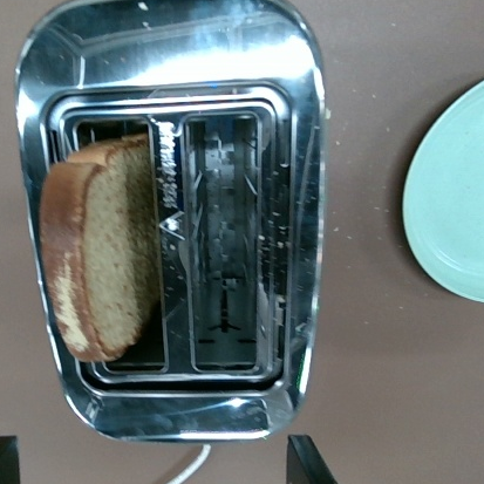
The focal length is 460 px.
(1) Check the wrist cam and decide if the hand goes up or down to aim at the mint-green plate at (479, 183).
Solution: Head up to aim at the mint-green plate.
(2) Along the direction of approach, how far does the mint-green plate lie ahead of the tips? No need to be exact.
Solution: 23 centimeters in the pointing direction.
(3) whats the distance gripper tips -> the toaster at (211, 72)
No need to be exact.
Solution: Roughly 16 centimeters.
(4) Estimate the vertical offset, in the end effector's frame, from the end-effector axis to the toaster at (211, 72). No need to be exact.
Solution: Move 15 centimeters up.
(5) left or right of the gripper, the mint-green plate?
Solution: Right!
